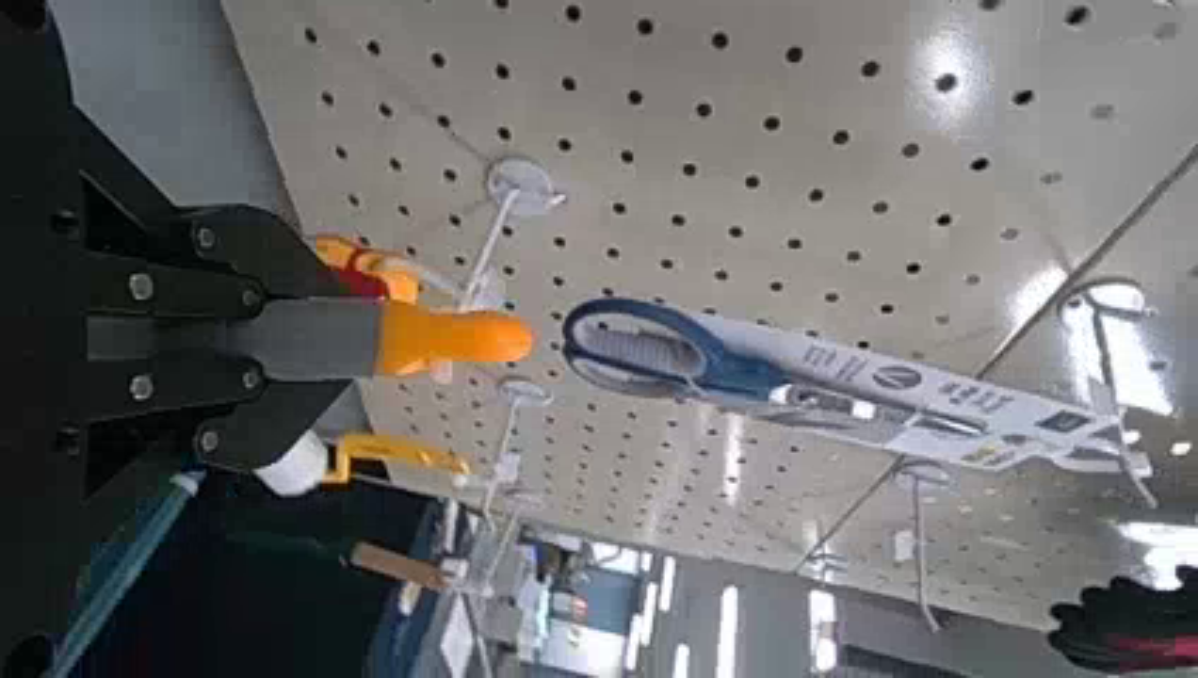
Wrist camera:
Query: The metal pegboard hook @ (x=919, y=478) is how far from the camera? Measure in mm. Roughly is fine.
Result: 420
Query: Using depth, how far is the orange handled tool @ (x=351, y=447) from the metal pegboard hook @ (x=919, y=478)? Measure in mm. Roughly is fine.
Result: 382
